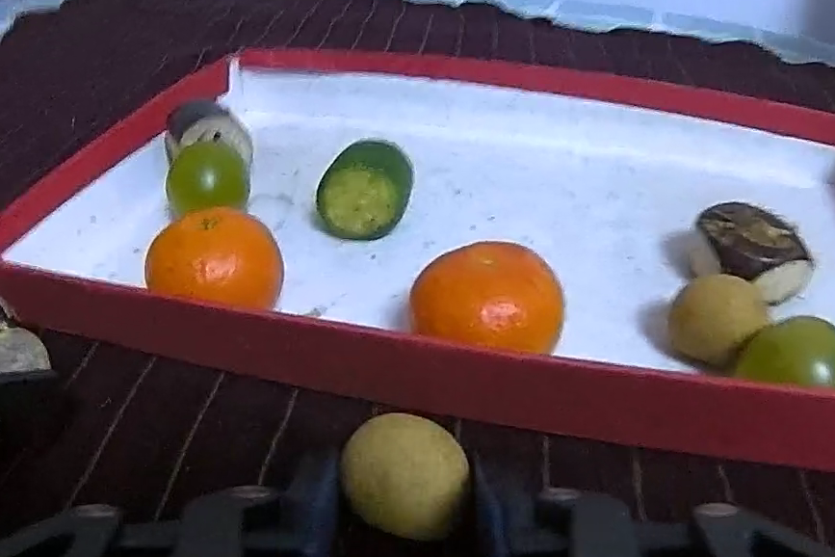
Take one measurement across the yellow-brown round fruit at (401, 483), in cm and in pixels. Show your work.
Real size ≈ 2.4 cm
Edge pixels: (388, 533), (420, 416)
Size in the image = √((420 - 388)² + (533 - 416)²) = 121 px
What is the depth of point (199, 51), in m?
0.482
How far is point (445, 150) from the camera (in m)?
0.324
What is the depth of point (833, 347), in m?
0.164
